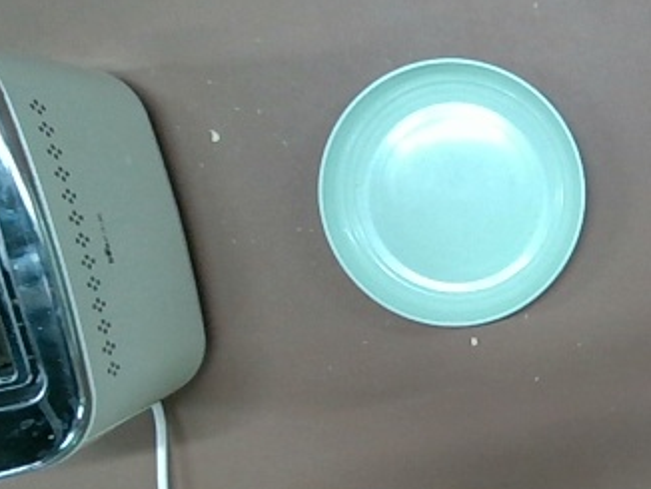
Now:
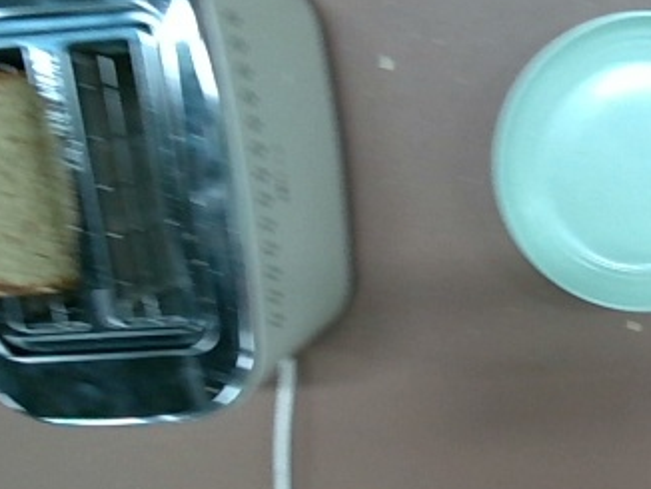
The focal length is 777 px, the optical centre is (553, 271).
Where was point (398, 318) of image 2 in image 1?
[258, 365]
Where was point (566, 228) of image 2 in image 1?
[396, 260]
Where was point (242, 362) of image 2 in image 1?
[77, 409]
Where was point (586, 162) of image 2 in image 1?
[404, 199]
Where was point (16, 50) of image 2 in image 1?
out of view
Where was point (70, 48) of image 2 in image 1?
out of view
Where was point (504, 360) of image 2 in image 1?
[361, 390]
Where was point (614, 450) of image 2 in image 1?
[476, 459]
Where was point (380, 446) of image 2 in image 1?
[259, 488]
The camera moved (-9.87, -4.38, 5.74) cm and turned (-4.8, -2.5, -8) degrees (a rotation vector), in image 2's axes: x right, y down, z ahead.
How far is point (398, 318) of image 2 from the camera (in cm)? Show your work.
In image 1: (258, 365)
Lens distortion: small
Corrected for the turn = (258, 365) rotated by (4.8, 2.5, 8) degrees = (292, 260)
Shift in x = 292 - 398 = -106 px
Pixels from centre = 292 - 553 = -261 px
Depth = (focal length * move right - pixels from centre * move ahead) / shift = (777 * (-9.87) - (-261) * 5.74) / (-106) = (-7668.99 - (-1498.14)) / (-106) = -6170.85 / (-106) = 58.2 cm
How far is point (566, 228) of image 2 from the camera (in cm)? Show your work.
In image 1: (396, 260)
Lens distortion: small
Corrected for the turn = (396, 260) rotated by (4.8, 2.5, 8) degrees = (438, 176)
Shift in x = 438 - 566 = -128 px
Pixels from centre = 438 - 553 = -115 px
Depth = (focal length * move right - pixels from centre * move ahead) / shift = (777 * (-9.87) - (-115) * 5.74) / (-128) = (-7668.99 - (-660.1)) / (-128) = -7008.89 / (-128) = 54.8 cm
